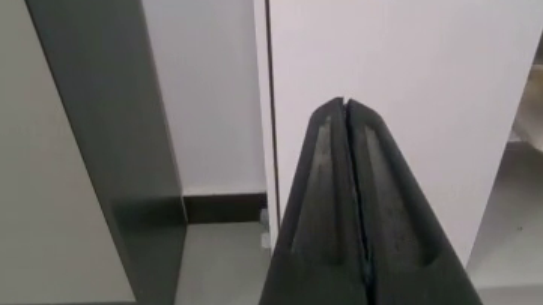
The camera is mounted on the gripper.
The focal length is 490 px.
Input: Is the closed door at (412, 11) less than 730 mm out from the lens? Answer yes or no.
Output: yes
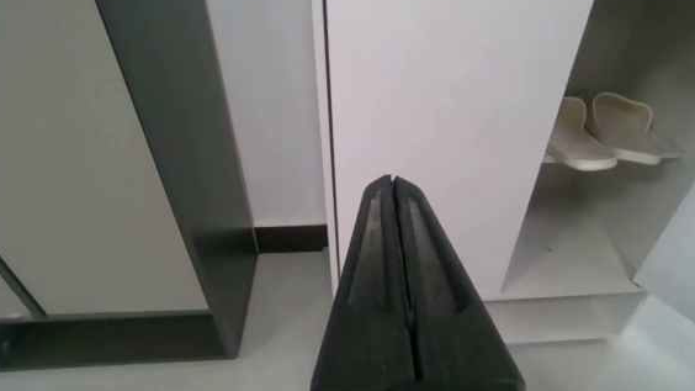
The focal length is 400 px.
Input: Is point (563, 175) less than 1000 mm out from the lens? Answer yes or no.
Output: yes
